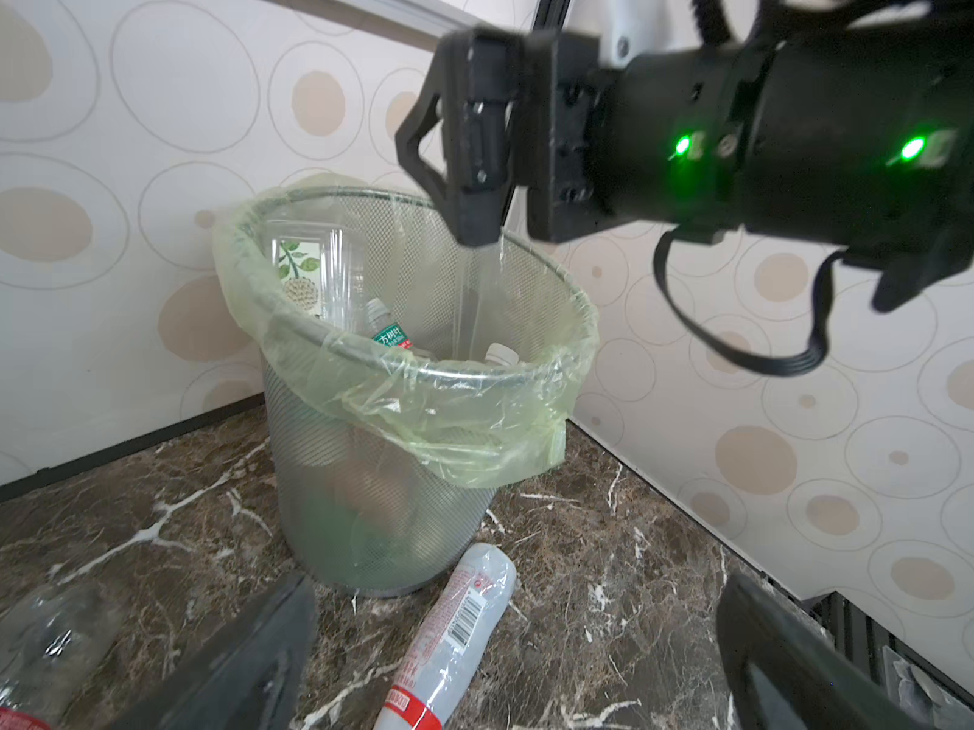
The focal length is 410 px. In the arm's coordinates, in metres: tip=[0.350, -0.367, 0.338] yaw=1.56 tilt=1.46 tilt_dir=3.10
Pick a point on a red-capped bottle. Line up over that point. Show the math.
Red-capped bottle: pixel (453, 637)
Where the gripper would land: below the image
Offset right in the image ~ 0.034 m
Offset up in the image ~ 0.115 m
Image right, in the arm's axes = (cos(yaw), sin(yaw)) = (cos(1.56), sin(1.56)) = (0.011, 1.000)
Image up, in the arm's axes = (-sin(yaw), cos(yaw)) = (-1.000, 0.011)
Move = offset right * image right + offset up * image up = 0.034 * (0.011, 1.000) + 0.115 * (-1.000, 0.011) = (-0.115, 0.035) m
Goal = tip + move = (0.350, -0.367) + (-0.115, 0.035) = (0.235, -0.332) m
Distance to move = sqrt((-0.115)**2 + 0.035**2) = 0.120 m
Lined up already (within 0.02 m)? 0.120 >= 0.02, so no
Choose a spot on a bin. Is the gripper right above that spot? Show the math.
Bin: pixel (417, 405)
Where the gripper would land: below the image
Offset right in the image ~ -0.034 m
Offset up in the image ~ 0.118 m
Image right, in the arm's axes = (cos(yaw), sin(yaw)) = (cos(1.56), sin(1.56)) = (0.011, 1.000)
Image up, in the arm's axes = (-sin(yaw), cos(yaw)) = (-1.000, 0.011)
Move = offset right * image right + offset up * image up = -0.034 * (0.011, 1.000) + 0.118 * (-1.000, 0.011) = (-0.118, -0.033) m
Goal = tip + move = (0.350, -0.367) + (-0.118, -0.033) = (0.232, -0.400) m
Distance to move = sqrt((-0.118)**2 + (-0.033)**2) = 0.123 m
Lined up (within 0.02 m)? 0.123 >= 0.02, so no
